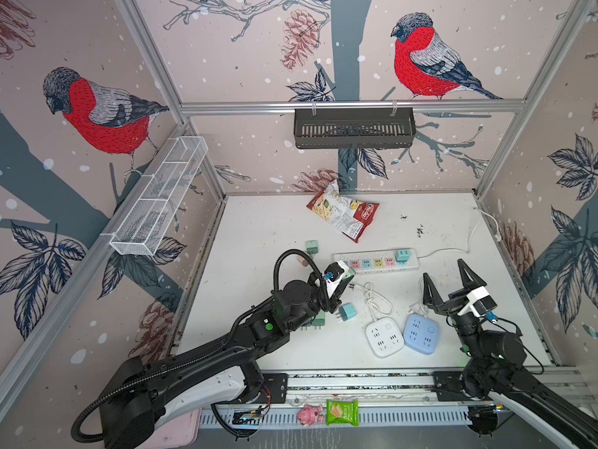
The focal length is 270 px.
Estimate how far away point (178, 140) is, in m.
0.91
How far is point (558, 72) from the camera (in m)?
0.83
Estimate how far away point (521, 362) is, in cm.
53.7
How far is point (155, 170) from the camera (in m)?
0.80
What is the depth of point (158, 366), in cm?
44.4
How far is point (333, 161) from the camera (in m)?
1.16
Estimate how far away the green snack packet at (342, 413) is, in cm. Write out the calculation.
Edge pixels: (326, 413), (358, 413)
Physical span ≈ 8.3 cm
Span in the image = 358 − 326 = 32 px
Depth = focal length × physical span / span in the image = 270 × 8.3 / 32 = 70.0 cm
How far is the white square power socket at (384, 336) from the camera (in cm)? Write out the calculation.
Edge pixels: (368, 344), (400, 328)
Physical span ≈ 10.8 cm
Span in the image = √((400 − 368)² + (344 − 328)²) = 36 px
Depth = focal length × physical span / span in the image = 270 × 10.8 / 36 = 81.0 cm
